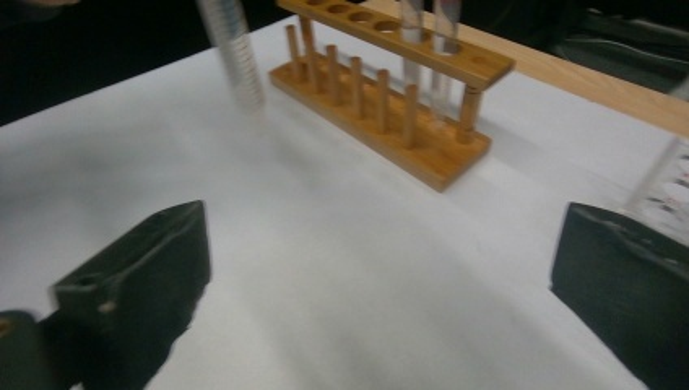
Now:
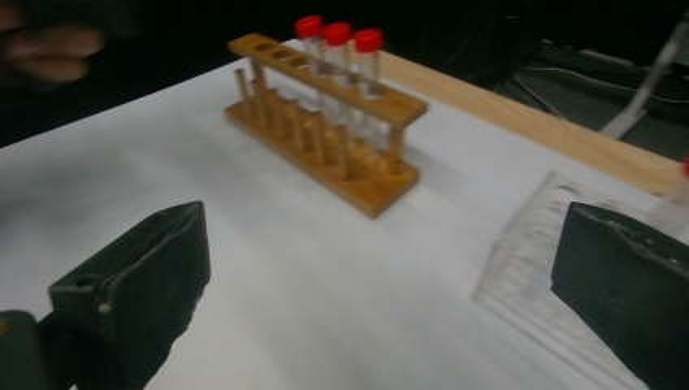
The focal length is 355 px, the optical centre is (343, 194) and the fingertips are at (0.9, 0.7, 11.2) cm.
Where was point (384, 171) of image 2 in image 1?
[451, 139]
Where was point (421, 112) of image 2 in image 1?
[506, 71]
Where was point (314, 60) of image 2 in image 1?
[377, 14]
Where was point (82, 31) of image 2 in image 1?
out of view
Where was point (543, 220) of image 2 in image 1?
[670, 194]
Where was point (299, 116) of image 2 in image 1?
[357, 79]
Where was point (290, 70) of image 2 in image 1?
[348, 25]
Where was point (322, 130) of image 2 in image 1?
[385, 93]
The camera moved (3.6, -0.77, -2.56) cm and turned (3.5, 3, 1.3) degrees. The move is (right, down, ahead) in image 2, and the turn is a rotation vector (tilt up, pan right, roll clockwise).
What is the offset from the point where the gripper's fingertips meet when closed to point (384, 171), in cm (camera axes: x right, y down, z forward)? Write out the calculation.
Same point in image 1: (451, 139)
Lens distortion: small
Corrected for the turn = (451, 139) rotated by (-3.5, -3, -1.3) degrees = (429, 159)
Shift in x = 429 - 384 = 45 px
Pixels from centre = 429 - 343 = 86 px
Depth = (focal length * move right - pixels from centre * move ahead) / shift = (355 * 3.6 - 86 * (-2.56)) / 45 = (1278 - (-220.16)) / 45 = 1498.16 / 45 = 33.3 cm
Right of the camera = (x - centre x) * depth / focal length = (384 - 343) * 33.3 / 355 = 3.8 cm
Down from the camera = (y - centre y) * depth / focal length = (171 - 194) * 33.3 / 355 = -2.2 cm
From the fingertips = (right, down, depth) - fingertips = (3.8, -2.2, 33.3) - (0.9, 0.7, 11.2) = (2.9, -2.9, 22.1) cm
Between the fingers? no
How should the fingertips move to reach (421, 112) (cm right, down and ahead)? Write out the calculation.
Same point in image 1: (506, 71)
Lens distortion: small
Corrected for the turn = (506, 71) rotated by (-3.5, -3, -1.3) degrees = (479, 94)
Shift in x = 479 - 421 = 58 px
Pixels from centre = 479 - 343 = 136 px
Depth = (focal length * move right - pixels from centre * move ahead) / shift = (355 * 3.6 - 136 * (-2.56)) / 58 = (1278 - (-348.16)) / 58 = 1626.16 / 58 = 28.0 cm
Right of the camera = (x - centre x) * depth / focal length = (421 - 343) * 28.0 / 355 = 6.2 cm
Down from the camera = (y - centre y) * depth / focal length = (112 - 194) * 28.0 / 355 = -6.5 cm
From the fingertips = (right, down, depth) - fingertips = (6.2, -6.5, 28.0) - (0.9, 0.7, 11.2) = (5.3, -7.2, 16.8) cm
Between the fingers? no
